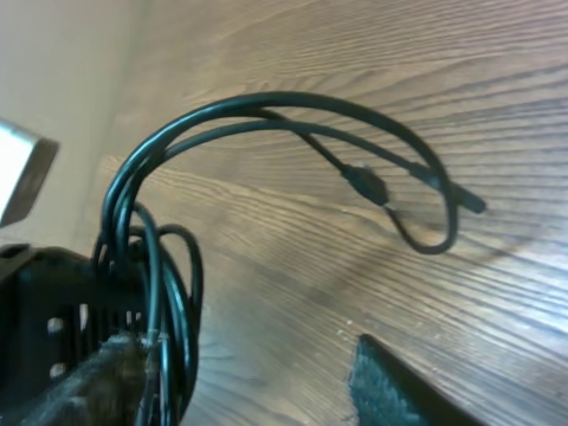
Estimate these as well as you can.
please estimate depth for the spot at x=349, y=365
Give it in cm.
It's about 28.1 cm away.
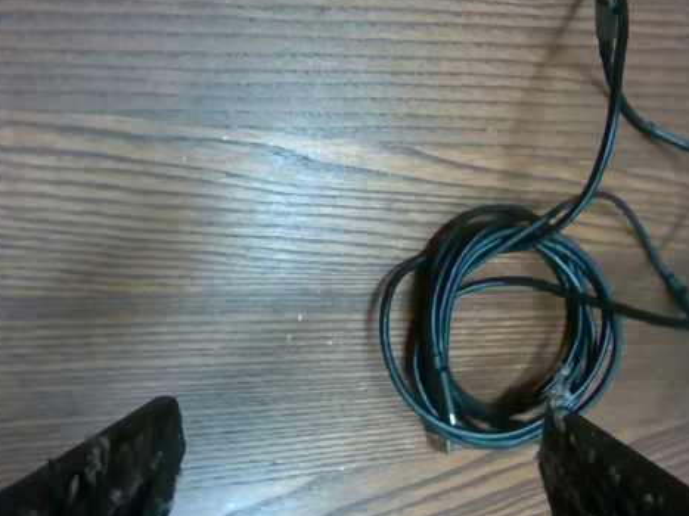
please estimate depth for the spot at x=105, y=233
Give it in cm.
It's about 20.2 cm away.
